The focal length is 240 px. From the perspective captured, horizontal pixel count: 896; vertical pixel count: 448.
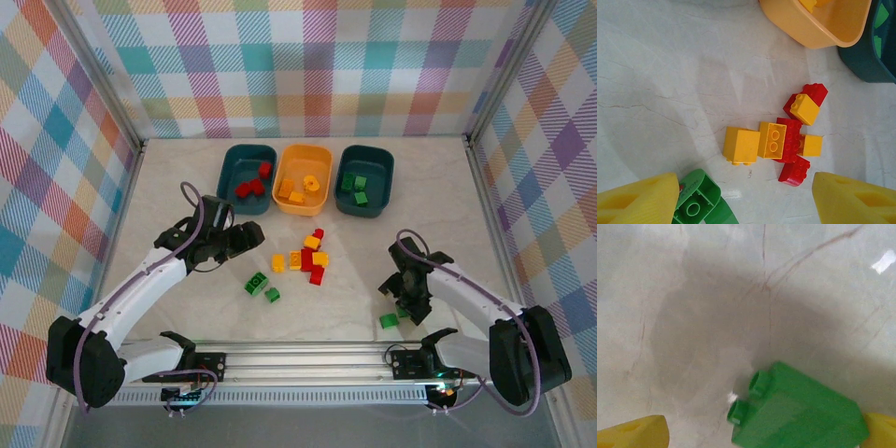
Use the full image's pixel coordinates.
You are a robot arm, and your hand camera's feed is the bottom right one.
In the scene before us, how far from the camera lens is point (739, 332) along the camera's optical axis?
0.082 m

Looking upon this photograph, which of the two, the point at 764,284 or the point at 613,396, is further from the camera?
the point at 613,396

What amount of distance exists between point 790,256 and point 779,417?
0.052 meters

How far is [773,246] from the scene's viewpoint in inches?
2.69

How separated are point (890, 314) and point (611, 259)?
89mm

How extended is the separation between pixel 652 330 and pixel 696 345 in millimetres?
16

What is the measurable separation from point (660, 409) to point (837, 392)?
73mm

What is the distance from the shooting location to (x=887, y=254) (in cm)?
6.6

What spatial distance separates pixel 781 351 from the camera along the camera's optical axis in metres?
0.084

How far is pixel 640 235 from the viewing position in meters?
0.071

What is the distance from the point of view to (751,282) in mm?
74

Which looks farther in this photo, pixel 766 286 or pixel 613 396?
pixel 613 396

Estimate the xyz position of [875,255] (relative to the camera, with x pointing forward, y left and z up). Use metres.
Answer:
(0.066, -0.037, 0.023)

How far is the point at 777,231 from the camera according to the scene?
0.218ft

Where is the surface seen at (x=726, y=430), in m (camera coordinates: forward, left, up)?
(0.105, 0.008, -0.041)

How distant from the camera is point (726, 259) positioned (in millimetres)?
71

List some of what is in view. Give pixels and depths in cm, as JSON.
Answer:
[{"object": "green brick", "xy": [801, 430], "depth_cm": 8.2}]
